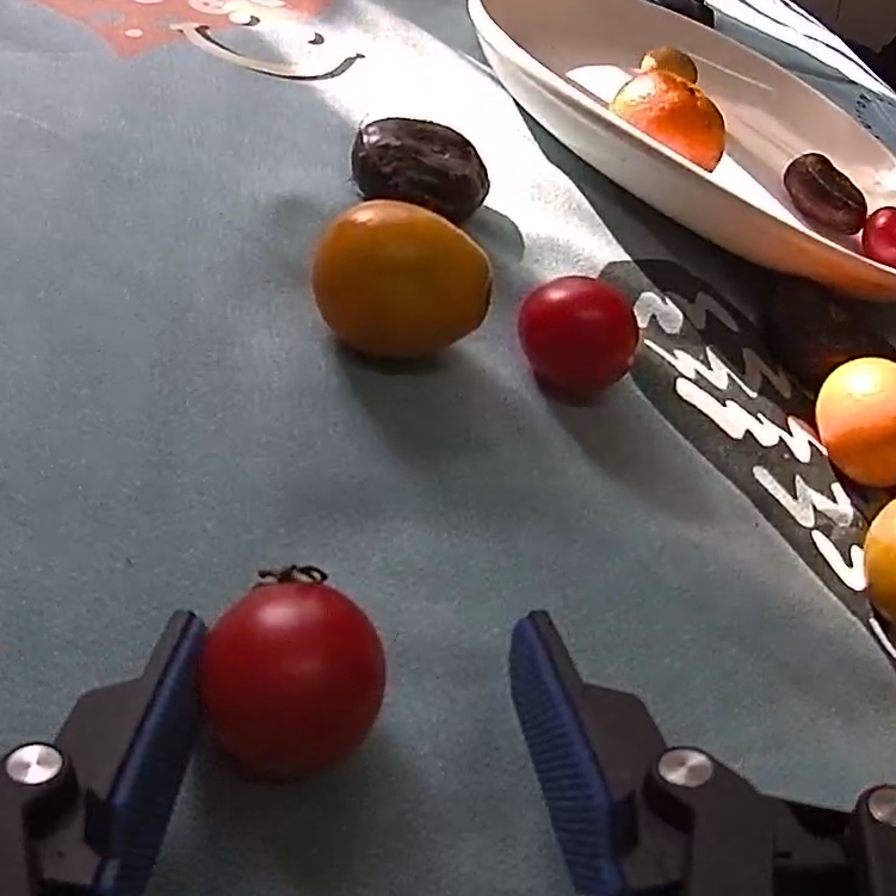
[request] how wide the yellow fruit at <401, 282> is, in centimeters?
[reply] It's about 4.2 centimeters across.
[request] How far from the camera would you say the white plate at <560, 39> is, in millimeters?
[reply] Roughly 327 millimeters.
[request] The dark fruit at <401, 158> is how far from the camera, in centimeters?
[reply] Around 20.3 centimeters.
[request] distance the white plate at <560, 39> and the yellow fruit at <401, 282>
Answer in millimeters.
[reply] It comes to 256 millimeters.
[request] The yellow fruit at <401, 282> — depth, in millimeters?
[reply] Depth: 160 millimeters.
